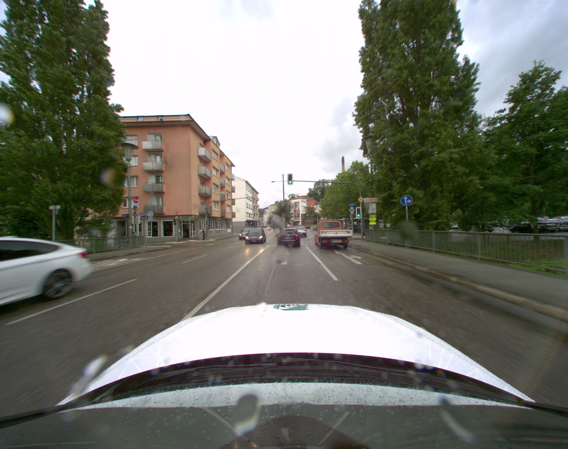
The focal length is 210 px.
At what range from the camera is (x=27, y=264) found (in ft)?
14.4

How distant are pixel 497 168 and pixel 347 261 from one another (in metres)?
20.1

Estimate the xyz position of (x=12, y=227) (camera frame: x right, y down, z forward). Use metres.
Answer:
(-21.33, 0.36, 16.44)

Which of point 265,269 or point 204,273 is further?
point 265,269

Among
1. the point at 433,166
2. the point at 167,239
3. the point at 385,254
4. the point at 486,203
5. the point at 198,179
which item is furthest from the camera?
the point at 198,179

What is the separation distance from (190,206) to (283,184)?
1854 centimetres

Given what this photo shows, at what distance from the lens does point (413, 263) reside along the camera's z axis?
24.5 feet

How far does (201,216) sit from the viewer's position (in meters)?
32.8

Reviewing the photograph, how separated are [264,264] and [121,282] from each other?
456 centimetres

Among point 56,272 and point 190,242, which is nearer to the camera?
point 56,272

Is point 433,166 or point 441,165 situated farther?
point 433,166

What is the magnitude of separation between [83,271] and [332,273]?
684 centimetres

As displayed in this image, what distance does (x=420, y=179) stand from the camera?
650 inches

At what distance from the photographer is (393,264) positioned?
26.4 ft

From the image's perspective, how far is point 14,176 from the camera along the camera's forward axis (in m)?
15.4

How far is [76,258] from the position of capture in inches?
213

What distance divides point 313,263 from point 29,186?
23080 millimetres

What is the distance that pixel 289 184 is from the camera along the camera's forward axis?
20054 millimetres

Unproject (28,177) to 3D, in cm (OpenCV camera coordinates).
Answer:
(-1943, -335, 1591)

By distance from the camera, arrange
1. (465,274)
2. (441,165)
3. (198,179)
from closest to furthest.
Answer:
(465,274), (441,165), (198,179)

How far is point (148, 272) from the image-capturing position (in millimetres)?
7609

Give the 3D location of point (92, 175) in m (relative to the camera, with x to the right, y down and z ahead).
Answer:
(-17.51, -4.25, 19.02)

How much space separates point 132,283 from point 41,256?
203 cm
